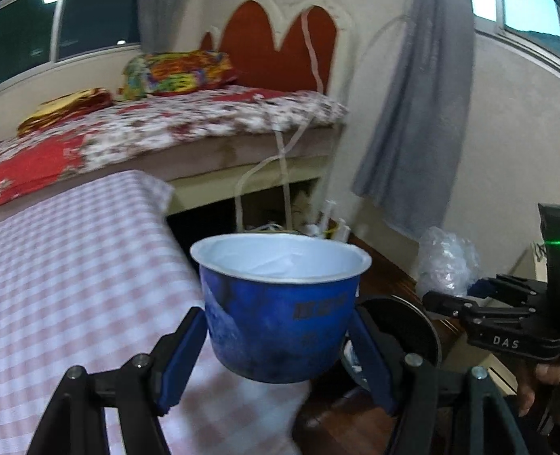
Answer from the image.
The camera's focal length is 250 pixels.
Which is more close to camera, the blue cup at pixel (281, 309) or the spot at (211, 113)?

The blue cup at pixel (281, 309).

Which is the more faraway one, the spot at (241, 415) or the spot at (184, 54)?

The spot at (184, 54).

Which is the more faraway one, the spot at (356, 142) or the spot at (449, 354)?

The spot at (356, 142).

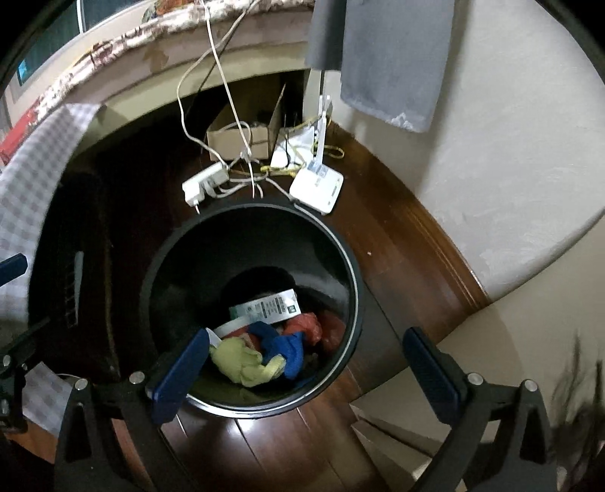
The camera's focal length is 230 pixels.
Which is more close to camera, the spot at (341, 410) or the bin at pixel (352, 273)?

The bin at pixel (352, 273).

Which is the more faraway one, the spot at (269, 436) or the spot at (219, 157)?

The spot at (219, 157).

Which is the more faraway one, the spot at (237, 430) or the spot at (153, 104)?

The spot at (153, 104).

